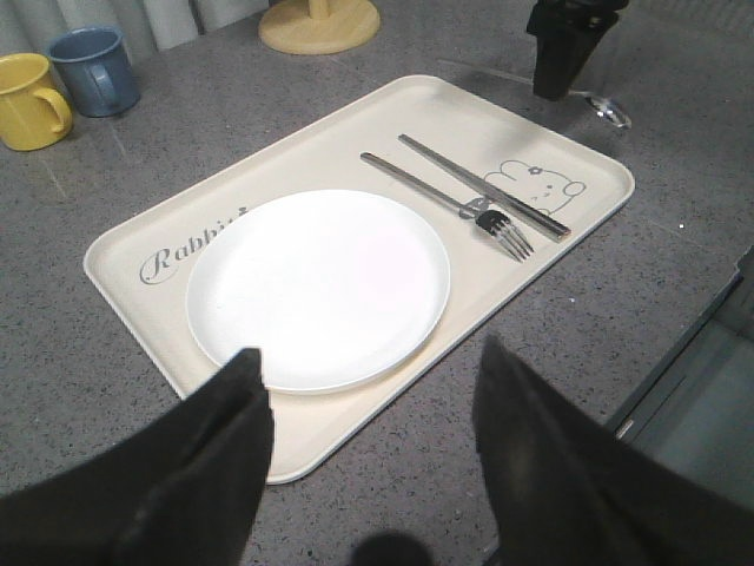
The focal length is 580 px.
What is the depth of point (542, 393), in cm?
9.4
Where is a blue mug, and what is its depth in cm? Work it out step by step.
Position in the image: (90, 58)
Opposite edges: (80, 29), (105, 116)
Apparent size = √((105 − 80)² + (116 − 29)²) = 91 px
Real size ≈ 9.3 cm
Distance = focal length × real size ÷ apparent size = 580 × 9.3 ÷ 91 = 59.3 cm
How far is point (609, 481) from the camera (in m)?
0.072
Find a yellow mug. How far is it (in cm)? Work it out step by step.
Position in the image: (35, 112)
Opposite edges: (36, 54), (36, 149)
Apparent size = 149 − 54 = 95 px
Real size ≈ 9.0 cm
Distance = focal length × real size ÷ apparent size = 580 × 9.0 ÷ 95 = 54.9 cm
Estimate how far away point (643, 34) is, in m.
0.645
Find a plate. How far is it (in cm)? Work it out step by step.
Position in the image: (325, 280)
Opposite edges: (187, 291), (449, 291)
Apparent size = 449 − 187 = 262 px
Real size ≈ 18.0 cm
Distance = focal length × real size ÷ apparent size = 580 × 18.0 ÷ 262 = 39.8 cm
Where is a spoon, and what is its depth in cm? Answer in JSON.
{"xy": [608, 109], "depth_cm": 53.3}
